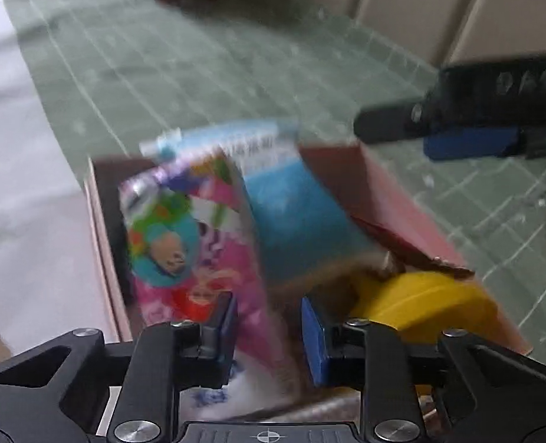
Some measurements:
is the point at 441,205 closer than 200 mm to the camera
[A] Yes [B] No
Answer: B
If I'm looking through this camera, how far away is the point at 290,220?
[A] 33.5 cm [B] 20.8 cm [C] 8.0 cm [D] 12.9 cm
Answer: B
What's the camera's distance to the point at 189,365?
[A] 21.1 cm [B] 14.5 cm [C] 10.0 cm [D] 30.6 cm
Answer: C
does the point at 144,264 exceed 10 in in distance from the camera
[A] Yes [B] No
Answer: B
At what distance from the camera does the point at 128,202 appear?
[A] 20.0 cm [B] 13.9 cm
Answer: A
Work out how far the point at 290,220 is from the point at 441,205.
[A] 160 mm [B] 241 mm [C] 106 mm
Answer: B
